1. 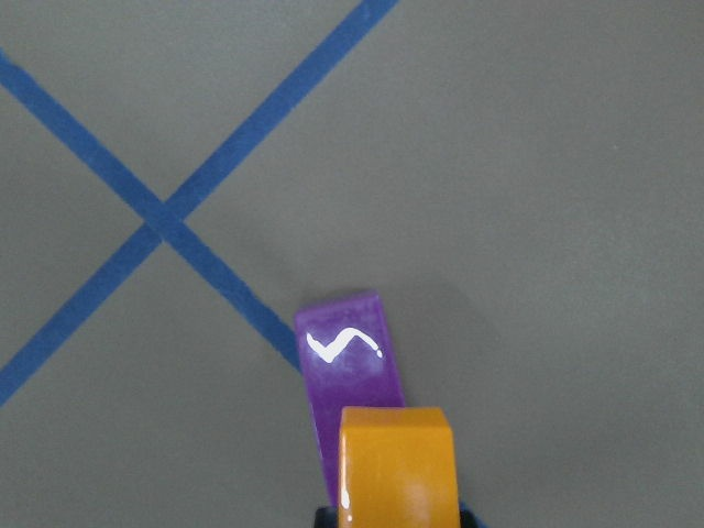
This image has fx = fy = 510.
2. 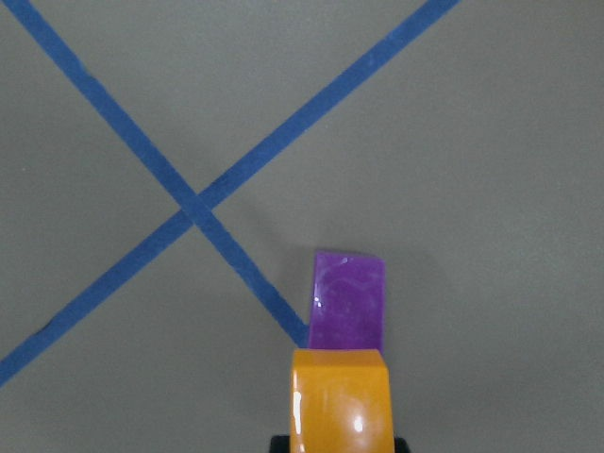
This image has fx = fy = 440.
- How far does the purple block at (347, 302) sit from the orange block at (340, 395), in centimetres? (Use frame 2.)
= 5.3
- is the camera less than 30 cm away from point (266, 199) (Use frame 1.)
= yep
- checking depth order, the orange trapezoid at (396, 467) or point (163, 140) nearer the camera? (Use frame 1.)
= orange trapezoid at (396, 467)
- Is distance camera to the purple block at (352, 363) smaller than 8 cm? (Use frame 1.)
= nope
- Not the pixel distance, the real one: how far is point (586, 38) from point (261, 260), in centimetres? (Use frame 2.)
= 18.7
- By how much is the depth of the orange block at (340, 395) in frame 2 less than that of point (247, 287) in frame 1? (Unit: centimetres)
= 5.5
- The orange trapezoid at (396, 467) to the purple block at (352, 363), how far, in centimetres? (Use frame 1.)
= 4.4
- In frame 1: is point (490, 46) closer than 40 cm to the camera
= yep
